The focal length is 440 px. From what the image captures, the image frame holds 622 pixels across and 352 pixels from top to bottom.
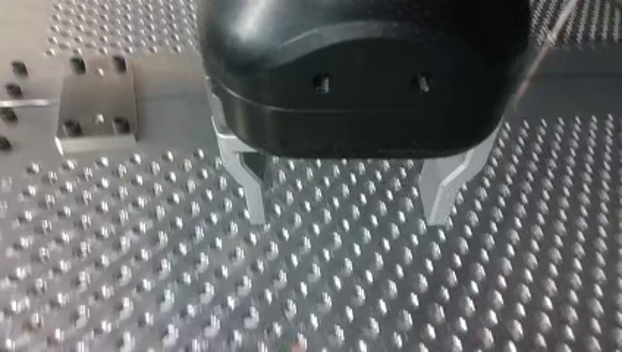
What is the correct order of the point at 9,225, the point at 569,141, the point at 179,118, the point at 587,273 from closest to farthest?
the point at 9,225 < the point at 587,273 < the point at 179,118 < the point at 569,141

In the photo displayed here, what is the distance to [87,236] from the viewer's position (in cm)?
25.0

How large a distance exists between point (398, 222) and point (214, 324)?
13.3 centimetres

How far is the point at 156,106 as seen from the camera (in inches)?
13.27

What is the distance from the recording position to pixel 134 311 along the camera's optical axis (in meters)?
0.224

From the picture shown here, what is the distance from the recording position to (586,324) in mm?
258

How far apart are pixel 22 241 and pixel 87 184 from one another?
0.049 m

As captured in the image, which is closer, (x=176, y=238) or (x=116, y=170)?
(x=176, y=238)

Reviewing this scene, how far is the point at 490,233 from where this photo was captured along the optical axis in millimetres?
296

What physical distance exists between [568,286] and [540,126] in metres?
0.170

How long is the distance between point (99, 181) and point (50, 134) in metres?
0.059

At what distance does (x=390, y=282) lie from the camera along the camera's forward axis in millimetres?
258

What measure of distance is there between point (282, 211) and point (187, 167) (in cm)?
7.2

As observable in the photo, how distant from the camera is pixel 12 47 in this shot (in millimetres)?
362

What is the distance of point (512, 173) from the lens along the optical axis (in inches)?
13.53

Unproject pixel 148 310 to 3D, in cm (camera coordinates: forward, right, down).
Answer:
(22.5, -8.4, 6.1)

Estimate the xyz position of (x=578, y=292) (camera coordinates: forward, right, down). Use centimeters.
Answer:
(27.3, 16.0, 6.3)

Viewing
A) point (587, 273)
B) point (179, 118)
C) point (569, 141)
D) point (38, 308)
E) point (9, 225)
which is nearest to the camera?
point (38, 308)

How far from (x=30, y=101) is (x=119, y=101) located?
6.2cm

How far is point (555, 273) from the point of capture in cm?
28.1

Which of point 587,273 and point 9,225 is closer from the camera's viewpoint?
point 9,225

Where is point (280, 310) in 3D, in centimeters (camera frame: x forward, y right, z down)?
(23.6, -1.9, 6.4)
